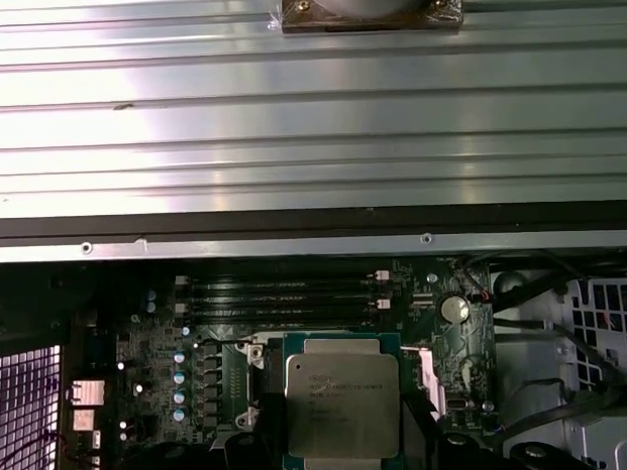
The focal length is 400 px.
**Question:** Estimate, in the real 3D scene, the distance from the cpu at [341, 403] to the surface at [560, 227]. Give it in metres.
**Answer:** Looks like 0.109 m.

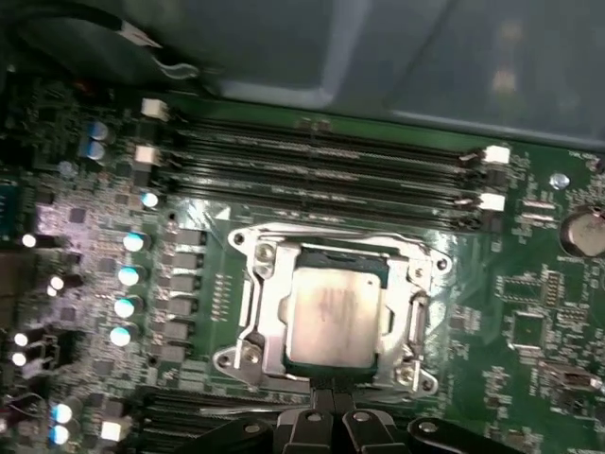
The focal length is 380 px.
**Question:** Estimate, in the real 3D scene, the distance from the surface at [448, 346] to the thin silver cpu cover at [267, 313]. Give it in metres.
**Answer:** Looks like 0.085 m.

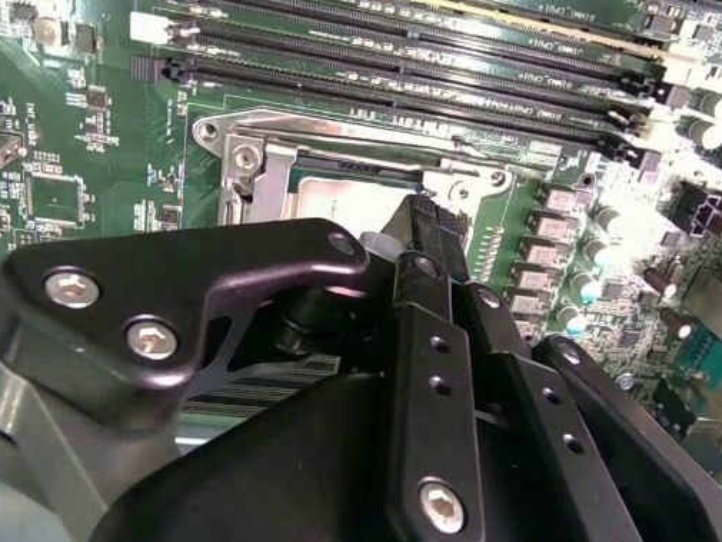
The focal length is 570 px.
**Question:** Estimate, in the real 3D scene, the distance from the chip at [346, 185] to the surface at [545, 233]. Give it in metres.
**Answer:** Looks like 0.071 m.

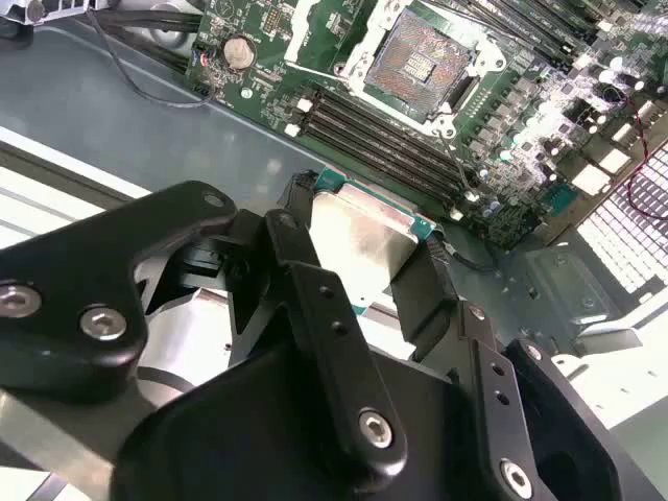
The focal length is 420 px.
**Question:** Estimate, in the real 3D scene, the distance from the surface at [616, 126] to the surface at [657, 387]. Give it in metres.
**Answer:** Looks like 0.401 m.

